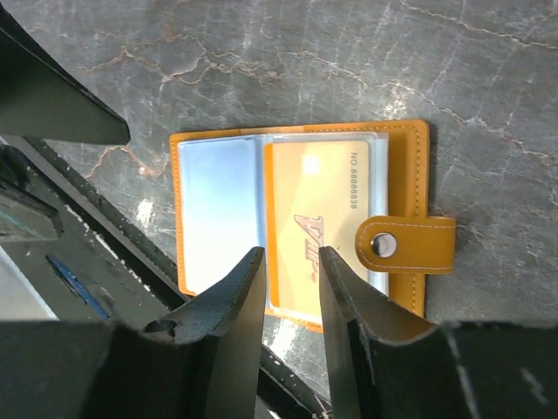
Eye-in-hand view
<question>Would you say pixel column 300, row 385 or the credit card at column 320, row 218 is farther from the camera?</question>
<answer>pixel column 300, row 385</answer>
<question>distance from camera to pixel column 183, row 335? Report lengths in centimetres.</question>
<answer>6.7</answer>
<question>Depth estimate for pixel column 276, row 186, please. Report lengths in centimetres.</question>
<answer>18.8</answer>
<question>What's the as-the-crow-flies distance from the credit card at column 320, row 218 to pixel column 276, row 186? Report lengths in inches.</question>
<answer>1.1</answer>
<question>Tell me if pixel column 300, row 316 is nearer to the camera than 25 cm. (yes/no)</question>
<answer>yes</answer>
